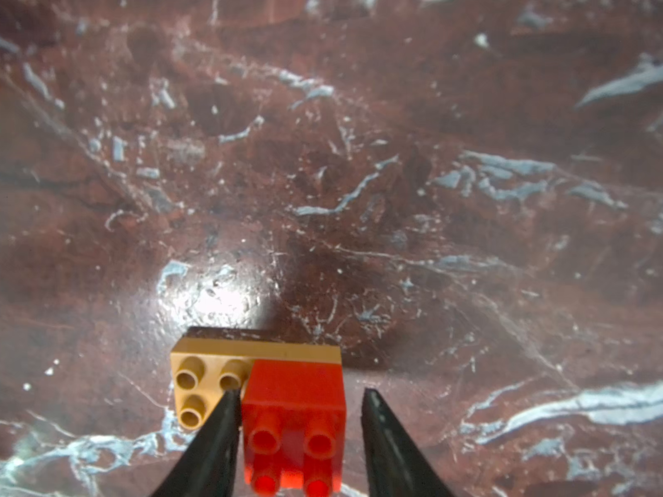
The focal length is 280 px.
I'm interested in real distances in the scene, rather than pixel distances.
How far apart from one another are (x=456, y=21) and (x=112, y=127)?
0.364 ft

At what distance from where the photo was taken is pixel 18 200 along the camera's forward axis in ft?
0.292

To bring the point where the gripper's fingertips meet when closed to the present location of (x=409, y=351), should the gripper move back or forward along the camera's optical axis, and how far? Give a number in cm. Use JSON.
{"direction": "forward", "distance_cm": 1.8}

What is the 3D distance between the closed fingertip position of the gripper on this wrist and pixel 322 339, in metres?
0.023

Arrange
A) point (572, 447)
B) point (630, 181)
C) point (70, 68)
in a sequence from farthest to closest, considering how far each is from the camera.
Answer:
point (572, 447)
point (630, 181)
point (70, 68)

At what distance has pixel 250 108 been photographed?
86mm

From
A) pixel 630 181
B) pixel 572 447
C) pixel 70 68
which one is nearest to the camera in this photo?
pixel 70 68

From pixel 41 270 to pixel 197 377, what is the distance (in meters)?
0.074

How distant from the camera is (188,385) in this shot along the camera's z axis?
0.100 m

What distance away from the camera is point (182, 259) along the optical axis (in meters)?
0.099

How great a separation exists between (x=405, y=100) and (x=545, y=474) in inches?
6.16

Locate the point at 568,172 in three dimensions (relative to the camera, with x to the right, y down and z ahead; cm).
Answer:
(7.4, -2.3, 9.8)

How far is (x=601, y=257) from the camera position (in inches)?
4.19

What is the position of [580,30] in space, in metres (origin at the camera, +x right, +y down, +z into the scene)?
(0.070, -0.058, 0.087)

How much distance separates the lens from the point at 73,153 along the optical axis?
0.282ft

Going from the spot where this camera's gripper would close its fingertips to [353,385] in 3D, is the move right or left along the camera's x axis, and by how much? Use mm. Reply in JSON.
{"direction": "right", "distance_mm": 19}

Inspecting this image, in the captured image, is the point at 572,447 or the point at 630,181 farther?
the point at 572,447

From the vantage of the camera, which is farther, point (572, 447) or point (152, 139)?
point (572, 447)

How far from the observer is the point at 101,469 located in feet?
0.410

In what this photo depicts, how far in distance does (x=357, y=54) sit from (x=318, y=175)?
1.37 inches

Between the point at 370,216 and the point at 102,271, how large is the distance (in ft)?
0.337

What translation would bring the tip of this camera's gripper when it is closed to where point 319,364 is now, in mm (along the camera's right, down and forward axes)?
(6, -11, 5)

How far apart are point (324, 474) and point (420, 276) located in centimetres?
6.7

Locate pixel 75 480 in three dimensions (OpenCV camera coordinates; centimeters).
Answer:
(-12.8, 10.8, 12.6)

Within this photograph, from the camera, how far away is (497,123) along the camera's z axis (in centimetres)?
9.2

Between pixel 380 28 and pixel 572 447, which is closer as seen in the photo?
pixel 380 28

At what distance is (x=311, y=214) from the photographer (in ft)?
0.317
